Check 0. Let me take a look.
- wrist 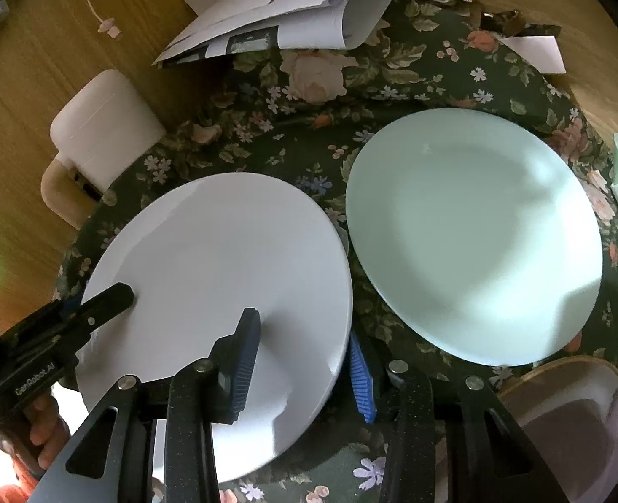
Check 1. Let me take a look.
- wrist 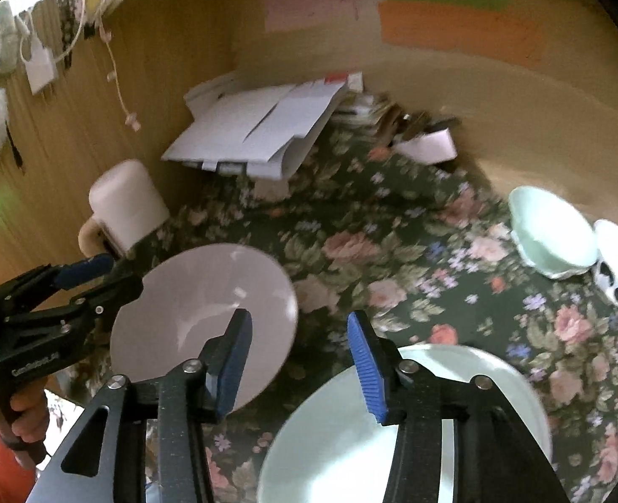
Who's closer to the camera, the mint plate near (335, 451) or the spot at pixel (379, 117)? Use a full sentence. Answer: In this photo, of the mint plate near (335, 451) and the spot at pixel (379, 117), the one closer to the camera is the mint plate near (335, 451).
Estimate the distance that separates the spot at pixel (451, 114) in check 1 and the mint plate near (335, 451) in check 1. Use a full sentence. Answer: Going straight from the spot at pixel (451, 114) in check 1 to the mint plate near (335, 451) in check 1 covers 14.8 in.
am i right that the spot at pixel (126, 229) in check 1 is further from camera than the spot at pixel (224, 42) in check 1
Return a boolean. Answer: false
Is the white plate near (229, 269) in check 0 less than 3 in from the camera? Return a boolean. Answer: false
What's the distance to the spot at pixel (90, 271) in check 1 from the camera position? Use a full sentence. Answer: Looking through the camera, the spot at pixel (90, 271) in check 1 is about 6.2 in away.
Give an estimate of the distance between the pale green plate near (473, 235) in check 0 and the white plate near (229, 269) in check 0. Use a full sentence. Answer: From the pale green plate near (473, 235) in check 0 to the white plate near (229, 269) in check 0 it is 5.8 in.
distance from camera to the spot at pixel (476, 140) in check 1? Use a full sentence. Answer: The depth of the spot at pixel (476, 140) in check 1 is 10.6 in.
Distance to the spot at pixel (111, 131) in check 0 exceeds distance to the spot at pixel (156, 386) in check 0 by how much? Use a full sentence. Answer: Taking the spot at pixel (156, 386) in check 0 as the reference, the spot at pixel (111, 131) in check 0 is farther away by 2.6 in.
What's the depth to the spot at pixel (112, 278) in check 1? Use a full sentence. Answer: The distance from the camera to the spot at pixel (112, 278) in check 1 is 9.1 in.
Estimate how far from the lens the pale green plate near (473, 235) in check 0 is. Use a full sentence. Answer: The depth of the pale green plate near (473, 235) in check 0 is 5.2 in.
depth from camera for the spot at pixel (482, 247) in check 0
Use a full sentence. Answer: The camera is separated from the spot at pixel (482, 247) in check 0 by 5.0 in.
